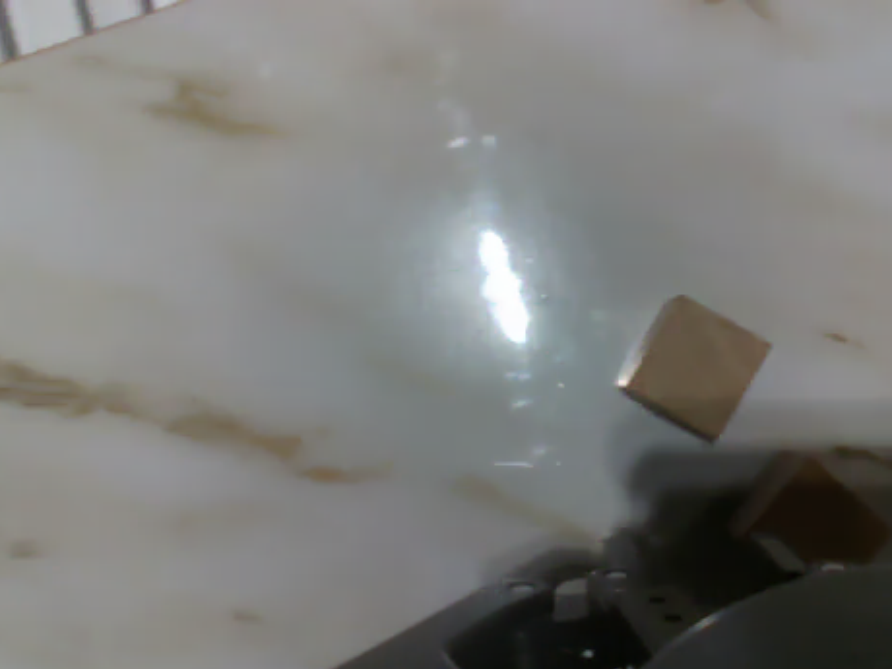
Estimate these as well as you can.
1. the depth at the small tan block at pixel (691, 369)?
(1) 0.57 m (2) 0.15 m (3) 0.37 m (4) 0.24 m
4
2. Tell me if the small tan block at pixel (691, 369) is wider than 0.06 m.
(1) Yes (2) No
2
